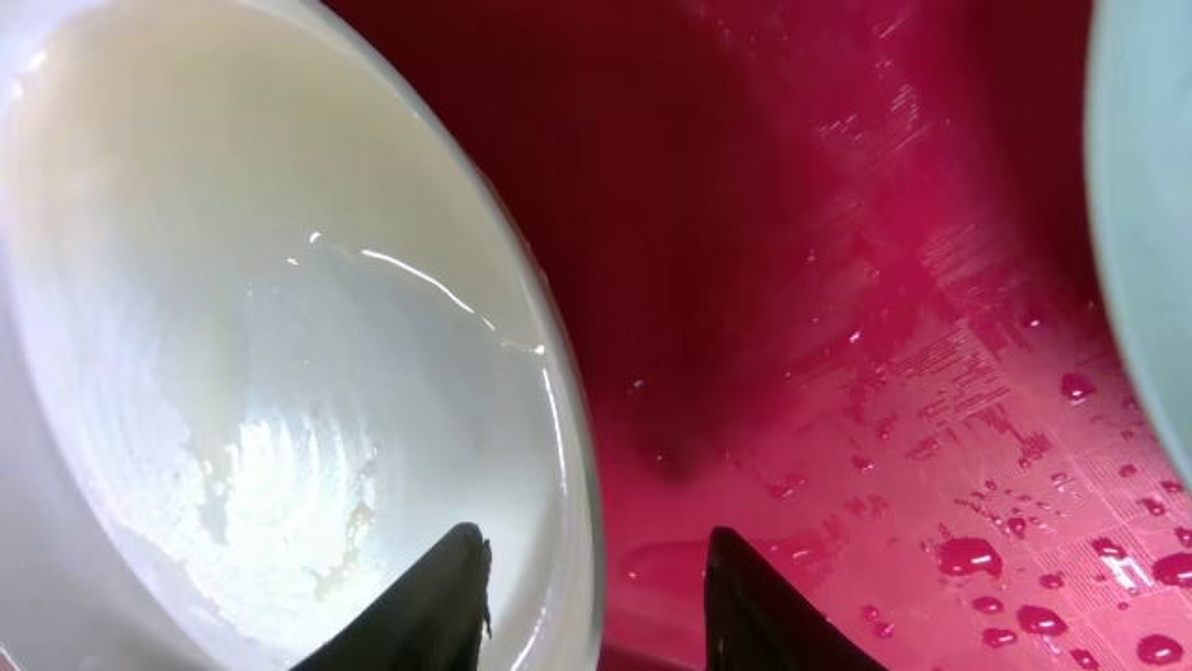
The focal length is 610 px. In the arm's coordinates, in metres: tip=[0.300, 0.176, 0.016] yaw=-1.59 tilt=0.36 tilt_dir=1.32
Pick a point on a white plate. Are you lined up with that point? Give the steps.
White plate: pixel (291, 353)
Where the gripper would land: (630, 481)
Gap right in the picture ≈ -0.065 m
Gap up in the picture ≈ 0.021 m
Picture right, in the arm's axes = (cos(yaw), sin(yaw)) = (cos(-1.59), sin(-1.59)) = (-0.019, -1.000)
Picture up, in the arm's axes = (-sin(yaw), cos(yaw)) = (1.000, -0.019)
Move = gap right × picture right + gap up × picture up = -0.065 × (-0.019, -1.000) + 0.021 × (1.000, -0.019) = (0.022, 0.065) m
Target = tip + move = (0.300, 0.176) + (0.022, 0.065) = (0.322, 0.241) m
Length of the move = √(0.022² + 0.065²) = 0.069 m
Lined up (within 0.02 m)? 0.069 ≥ 0.02, so no
